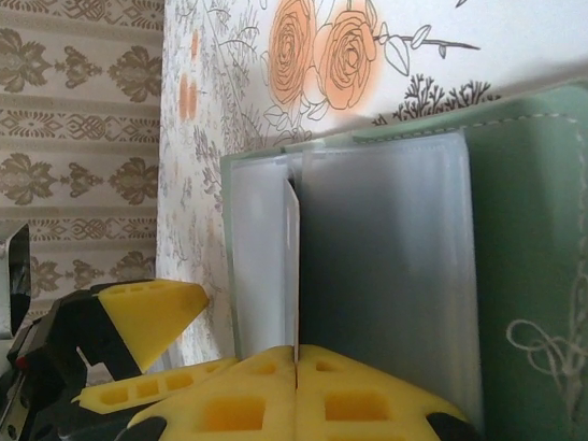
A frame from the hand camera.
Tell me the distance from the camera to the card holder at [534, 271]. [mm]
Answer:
62
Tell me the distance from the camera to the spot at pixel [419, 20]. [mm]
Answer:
85
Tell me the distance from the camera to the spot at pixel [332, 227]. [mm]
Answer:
112
